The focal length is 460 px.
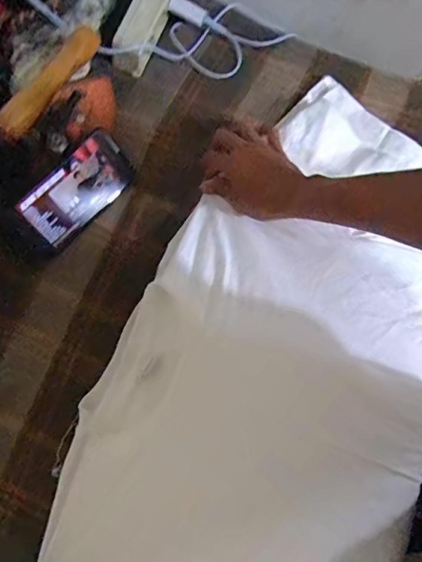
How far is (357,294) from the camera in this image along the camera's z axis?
58.1cm

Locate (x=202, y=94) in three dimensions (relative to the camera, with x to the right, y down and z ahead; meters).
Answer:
(-0.012, -0.269, 0.686)

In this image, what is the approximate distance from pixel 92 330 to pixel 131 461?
16.7 centimetres

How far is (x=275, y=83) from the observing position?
2.308ft

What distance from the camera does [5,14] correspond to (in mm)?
595

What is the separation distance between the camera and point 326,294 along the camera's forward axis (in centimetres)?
57.8

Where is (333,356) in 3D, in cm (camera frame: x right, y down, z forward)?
(14.9, 9.1, 55.9)

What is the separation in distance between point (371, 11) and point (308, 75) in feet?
0.63

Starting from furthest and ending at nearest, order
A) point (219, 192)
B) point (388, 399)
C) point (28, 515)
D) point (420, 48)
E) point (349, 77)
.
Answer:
point (420, 48)
point (349, 77)
point (219, 192)
point (388, 399)
point (28, 515)

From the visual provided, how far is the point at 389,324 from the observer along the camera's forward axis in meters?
0.57

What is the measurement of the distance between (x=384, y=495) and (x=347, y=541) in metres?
0.07

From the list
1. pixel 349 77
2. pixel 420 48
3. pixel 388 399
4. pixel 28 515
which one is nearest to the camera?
pixel 28 515

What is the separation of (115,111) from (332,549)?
2.002 ft

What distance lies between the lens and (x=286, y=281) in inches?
22.70

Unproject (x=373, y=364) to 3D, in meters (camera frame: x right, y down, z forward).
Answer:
(0.196, 0.101, 0.557)

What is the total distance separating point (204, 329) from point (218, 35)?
43.7 centimetres

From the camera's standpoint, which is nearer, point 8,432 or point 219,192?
point 8,432

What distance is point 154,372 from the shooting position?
53.1cm

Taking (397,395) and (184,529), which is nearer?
(184,529)

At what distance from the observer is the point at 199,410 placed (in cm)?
53.5

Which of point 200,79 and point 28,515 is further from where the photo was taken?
point 200,79

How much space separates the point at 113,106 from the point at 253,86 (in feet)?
0.69

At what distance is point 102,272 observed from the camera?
59.2cm
